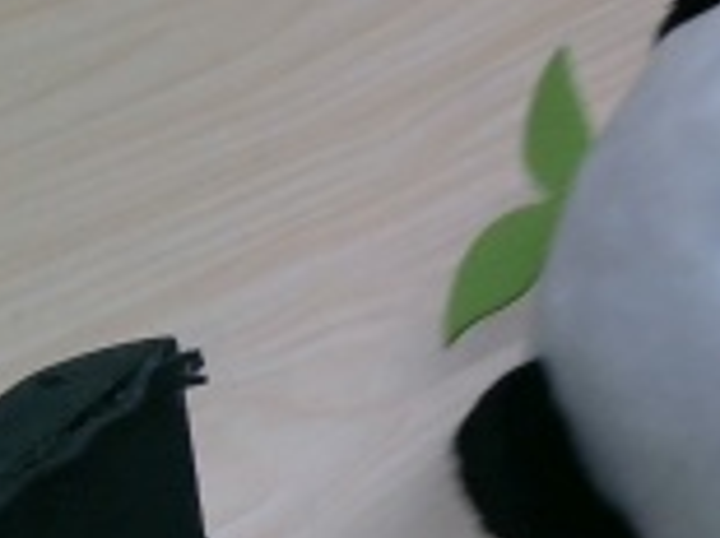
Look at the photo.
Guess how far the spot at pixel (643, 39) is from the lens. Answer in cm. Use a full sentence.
The spot at pixel (643, 39) lies at roughly 29.0 centimeters from the camera.
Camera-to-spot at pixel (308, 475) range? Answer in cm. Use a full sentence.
The estimated depth of the spot at pixel (308, 475) from the camera is 21.4 centimeters.
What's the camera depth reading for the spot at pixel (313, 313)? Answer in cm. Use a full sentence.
The distance from the camera to the spot at pixel (313, 313) is 24.0 centimeters.
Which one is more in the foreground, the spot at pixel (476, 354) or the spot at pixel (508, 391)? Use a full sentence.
Of the spot at pixel (476, 354) and the spot at pixel (508, 391), the camera is closer to the spot at pixel (508, 391).
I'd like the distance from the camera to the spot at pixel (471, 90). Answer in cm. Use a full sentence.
The spot at pixel (471, 90) lies at roughly 28.2 centimeters from the camera.
